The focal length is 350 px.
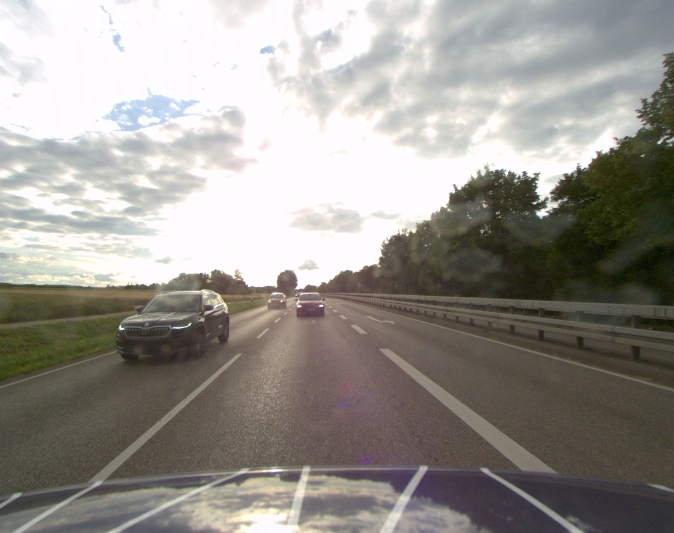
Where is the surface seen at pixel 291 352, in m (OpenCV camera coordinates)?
(-1.27, 2.37, 9.26)

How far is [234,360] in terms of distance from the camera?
8237 millimetres

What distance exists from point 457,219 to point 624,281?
18.1 m

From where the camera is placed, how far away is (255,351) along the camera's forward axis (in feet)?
31.2

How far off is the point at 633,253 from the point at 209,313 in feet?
73.3

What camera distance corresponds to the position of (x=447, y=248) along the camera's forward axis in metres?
38.2

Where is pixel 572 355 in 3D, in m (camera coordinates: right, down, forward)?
(5.20, 2.01, 8.07)

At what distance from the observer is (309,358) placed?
27.3ft

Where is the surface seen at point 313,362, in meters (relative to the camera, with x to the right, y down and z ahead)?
(-0.58, 2.23, 7.85)

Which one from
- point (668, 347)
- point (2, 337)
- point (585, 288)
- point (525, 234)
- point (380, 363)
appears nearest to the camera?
point (668, 347)

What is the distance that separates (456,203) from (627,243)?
1851 centimetres

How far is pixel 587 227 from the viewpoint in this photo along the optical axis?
22.2 m

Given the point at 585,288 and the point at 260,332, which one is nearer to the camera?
the point at 260,332

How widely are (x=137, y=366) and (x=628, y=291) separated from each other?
83.9ft

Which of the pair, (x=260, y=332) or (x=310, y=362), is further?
(x=260, y=332)

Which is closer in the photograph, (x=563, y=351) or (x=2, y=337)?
(x=563, y=351)

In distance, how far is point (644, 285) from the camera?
20.8 metres

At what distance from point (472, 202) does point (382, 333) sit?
27.5 metres

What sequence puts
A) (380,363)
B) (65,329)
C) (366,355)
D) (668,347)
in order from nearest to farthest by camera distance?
(668,347)
(380,363)
(366,355)
(65,329)

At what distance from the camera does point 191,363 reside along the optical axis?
25.2ft

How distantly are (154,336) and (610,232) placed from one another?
75.4 ft

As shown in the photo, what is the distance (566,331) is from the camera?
803 cm

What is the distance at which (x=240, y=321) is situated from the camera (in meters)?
19.1
